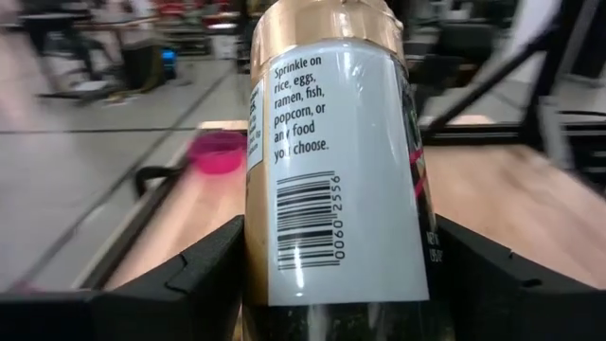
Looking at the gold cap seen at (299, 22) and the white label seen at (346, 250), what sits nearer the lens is the white label.
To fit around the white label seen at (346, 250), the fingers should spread 3.8 cm.
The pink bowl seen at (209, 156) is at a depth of 57.9 cm.
